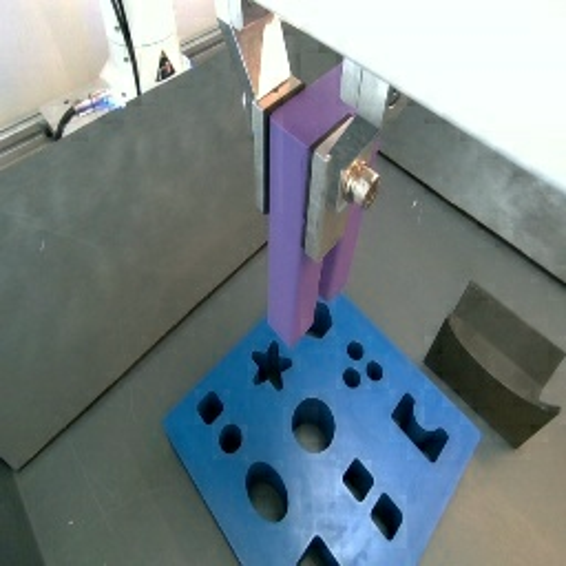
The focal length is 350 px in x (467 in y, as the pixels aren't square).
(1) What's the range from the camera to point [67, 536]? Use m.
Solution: about 0.336 m
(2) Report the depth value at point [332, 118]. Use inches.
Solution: about 4.9 in
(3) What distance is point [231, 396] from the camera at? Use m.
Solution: about 0.355 m
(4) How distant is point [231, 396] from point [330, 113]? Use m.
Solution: about 0.272 m
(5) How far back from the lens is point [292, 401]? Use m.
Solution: about 0.353 m
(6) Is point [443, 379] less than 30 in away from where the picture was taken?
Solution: yes
